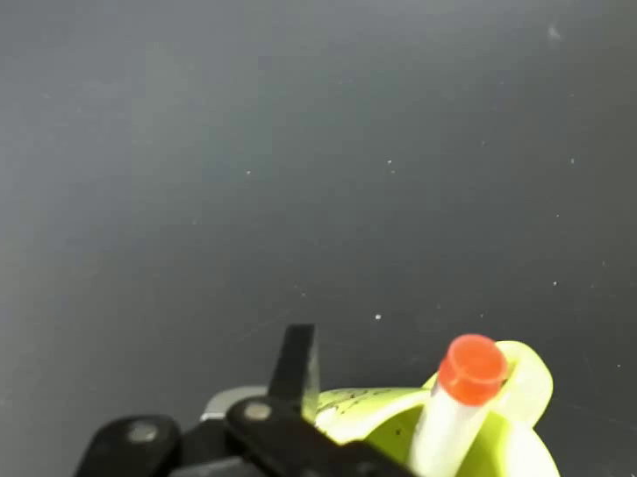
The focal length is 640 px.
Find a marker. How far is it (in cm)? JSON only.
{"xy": [473, 366], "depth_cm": 16.6}
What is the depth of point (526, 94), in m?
0.34
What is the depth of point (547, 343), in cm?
32.5
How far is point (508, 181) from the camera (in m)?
0.33
